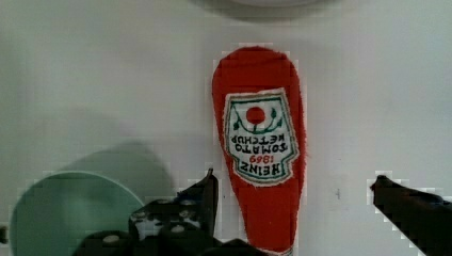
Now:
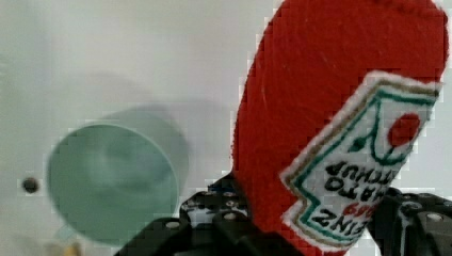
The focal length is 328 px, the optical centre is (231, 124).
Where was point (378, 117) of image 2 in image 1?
moved
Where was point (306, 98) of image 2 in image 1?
moved
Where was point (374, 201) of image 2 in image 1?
on the gripper
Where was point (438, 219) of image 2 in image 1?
on the gripper
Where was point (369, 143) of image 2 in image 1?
moved
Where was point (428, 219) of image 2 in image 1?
on the gripper
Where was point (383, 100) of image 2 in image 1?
moved
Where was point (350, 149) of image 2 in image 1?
moved
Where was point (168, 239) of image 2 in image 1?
on the gripper
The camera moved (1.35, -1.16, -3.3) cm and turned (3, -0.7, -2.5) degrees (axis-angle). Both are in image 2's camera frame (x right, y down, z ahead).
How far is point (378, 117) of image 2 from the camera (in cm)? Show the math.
Match in image 1: it moved, so can't triangulate
Depth ≈ 9.3 cm
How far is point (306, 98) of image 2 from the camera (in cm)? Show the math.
Match in image 1: it moved, so can't triangulate
Depth ≈ 9.6 cm
